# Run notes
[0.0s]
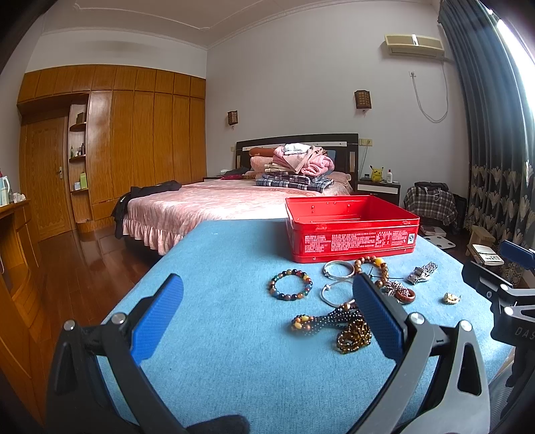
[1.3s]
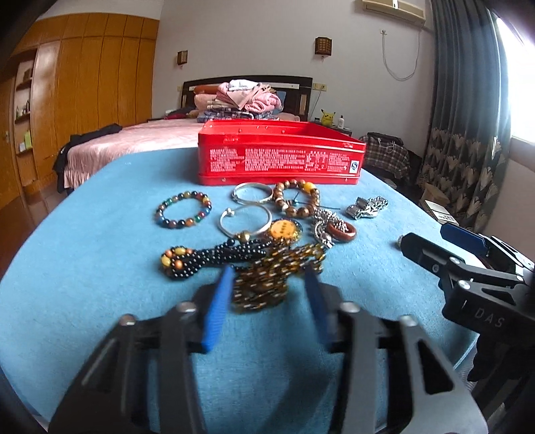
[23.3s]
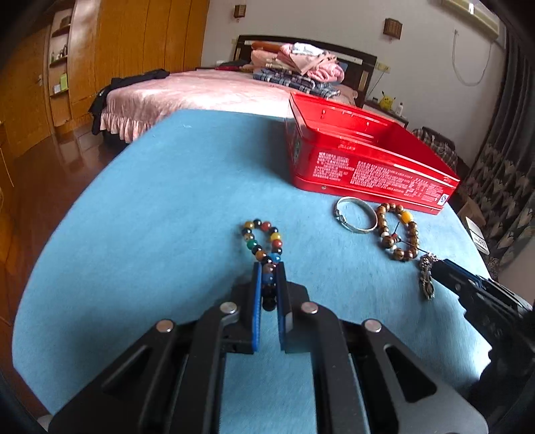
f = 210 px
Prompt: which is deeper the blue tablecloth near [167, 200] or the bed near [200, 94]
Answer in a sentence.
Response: As for the blue tablecloth near [167, 200] and the bed near [200, 94], the farther away is the bed.

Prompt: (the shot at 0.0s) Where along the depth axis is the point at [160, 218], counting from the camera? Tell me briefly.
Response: The scene depth at the point at [160, 218] is 1.12 m.

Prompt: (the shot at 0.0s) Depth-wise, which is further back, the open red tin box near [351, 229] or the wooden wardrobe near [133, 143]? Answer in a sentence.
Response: Measured from the camera, the farther of the open red tin box near [351, 229] and the wooden wardrobe near [133, 143] is the wooden wardrobe.

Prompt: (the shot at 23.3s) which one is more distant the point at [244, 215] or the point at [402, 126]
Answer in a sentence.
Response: For the point at [244, 215] versus the point at [402, 126], the deeper object is the point at [402, 126].

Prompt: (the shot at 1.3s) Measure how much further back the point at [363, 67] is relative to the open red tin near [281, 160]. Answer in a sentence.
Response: The distance from the camera to the point at [363, 67] exceeds that to the open red tin near [281, 160] by 1.46 m.

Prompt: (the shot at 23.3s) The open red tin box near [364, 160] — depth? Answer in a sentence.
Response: The depth of the open red tin box near [364, 160] is 0.19 m.

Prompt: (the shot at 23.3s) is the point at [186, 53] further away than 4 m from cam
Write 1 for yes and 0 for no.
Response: 0

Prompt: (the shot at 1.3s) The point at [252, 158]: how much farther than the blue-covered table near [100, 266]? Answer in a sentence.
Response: Along the optical axis, the point at [252, 158] is offset behind the blue-covered table near [100, 266] by 0.13 m.

